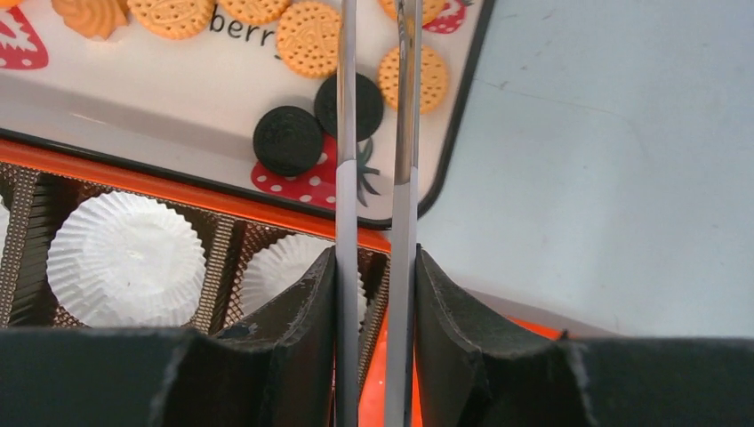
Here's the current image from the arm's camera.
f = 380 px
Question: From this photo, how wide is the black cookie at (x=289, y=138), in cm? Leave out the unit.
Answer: 4

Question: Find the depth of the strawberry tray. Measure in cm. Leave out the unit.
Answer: 24

